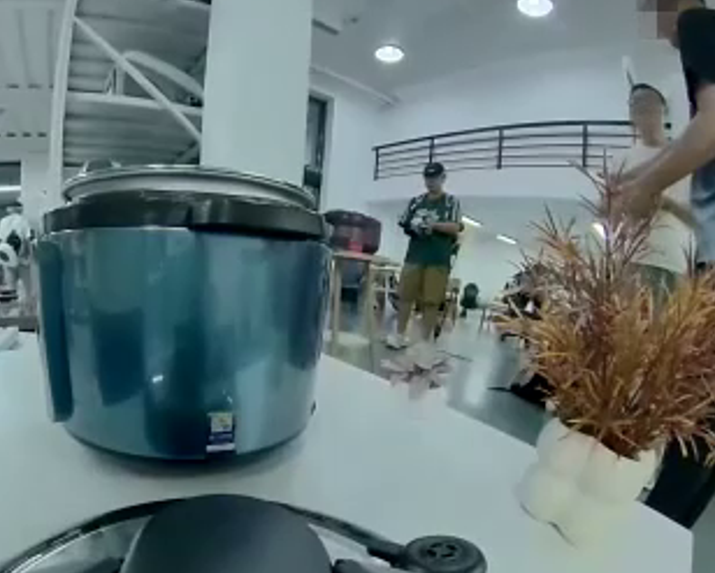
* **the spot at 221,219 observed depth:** 20 centimeters
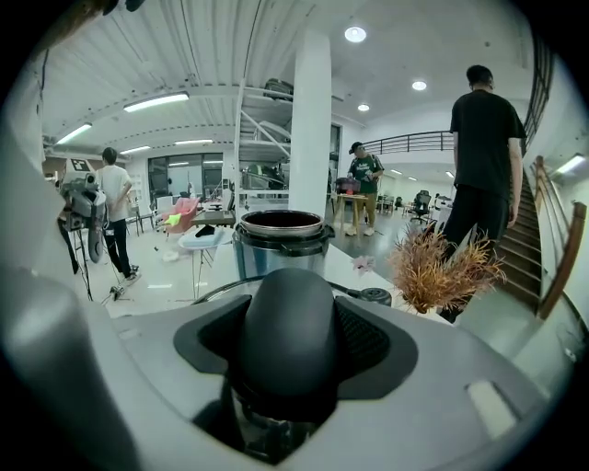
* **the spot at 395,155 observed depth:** 487 centimeters
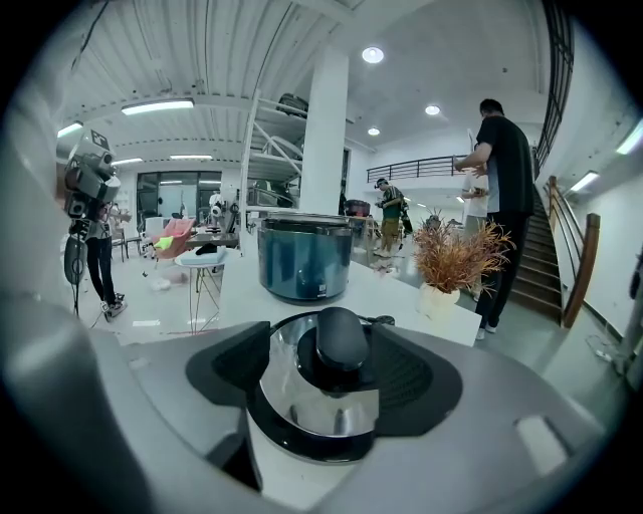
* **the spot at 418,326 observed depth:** 29 centimeters
